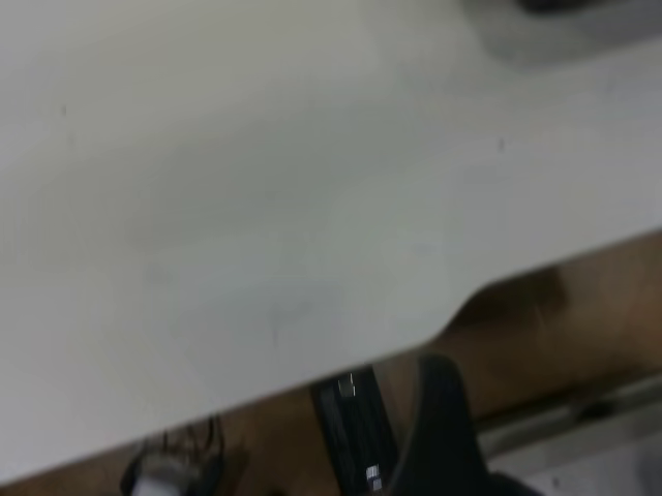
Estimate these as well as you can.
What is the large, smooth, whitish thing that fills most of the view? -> A pale flat surface, like a tabletop
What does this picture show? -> A blurred, tilted view of a large pale surface with a brown area beyond its edge and some dark objects along the bottom.
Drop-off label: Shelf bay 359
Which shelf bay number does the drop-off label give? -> Bay 359
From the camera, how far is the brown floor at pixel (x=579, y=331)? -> 125.6 cm.
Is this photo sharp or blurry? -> It is blurry, with soft edges throughout.
